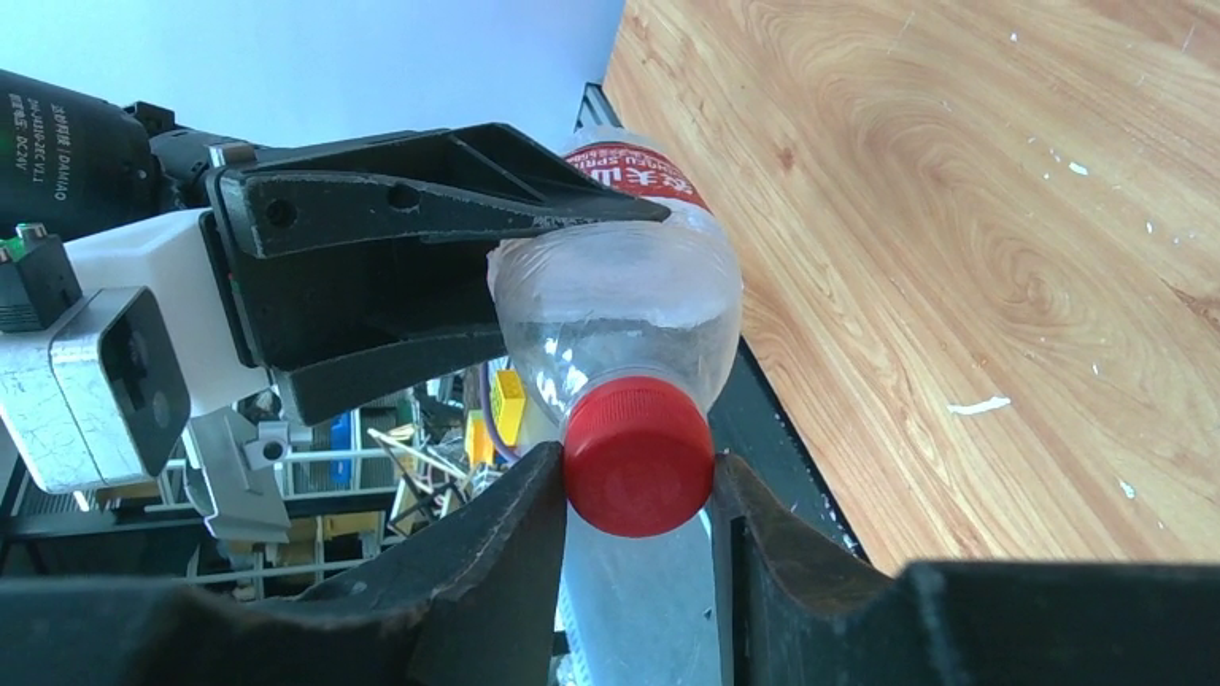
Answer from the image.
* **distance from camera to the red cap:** 5.2 in
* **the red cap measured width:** 1.2 in
